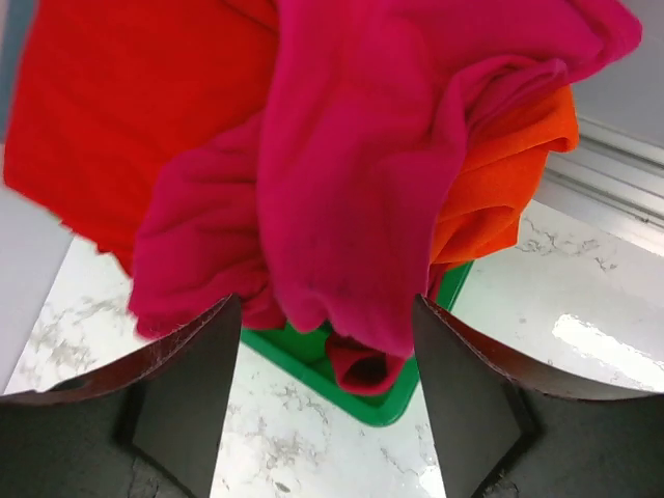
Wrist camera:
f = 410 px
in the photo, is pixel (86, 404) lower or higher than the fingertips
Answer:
lower
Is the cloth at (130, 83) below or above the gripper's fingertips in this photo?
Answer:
above
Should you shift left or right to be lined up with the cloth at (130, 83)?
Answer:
left
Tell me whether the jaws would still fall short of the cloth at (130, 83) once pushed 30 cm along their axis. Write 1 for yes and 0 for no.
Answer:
0
